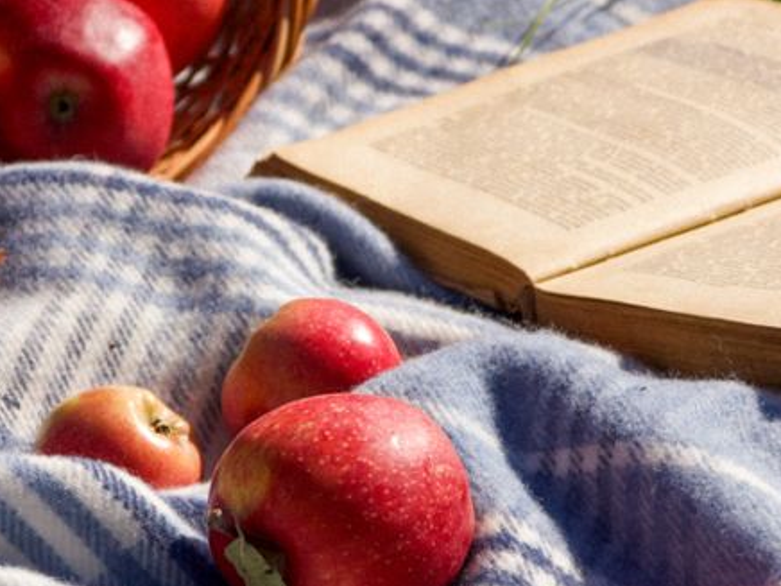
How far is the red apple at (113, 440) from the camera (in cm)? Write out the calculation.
Opposite edges: (46, 421), (203, 471)
Actual size ≈ 15.3 cm
Apparent size = sqrt((203 - 46)^2 + (471 - 421)^2) = 165 px
Focal length ≈ 2080 px
Depth = focal length * actual size / apparent size = 2080 * 15.3 / 165 = 192.9 cm
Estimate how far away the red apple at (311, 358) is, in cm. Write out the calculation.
Opposite edges: (220, 405), (393, 339)
Actual size ≈ 17.6 cm
Apparent size = sqrt((393 - 220)^2 + (405 - 339)^2) = 185 px
Depth = focal length * actual size / apparent size = 2080 * 17.6 / 185 = 197.9 cm
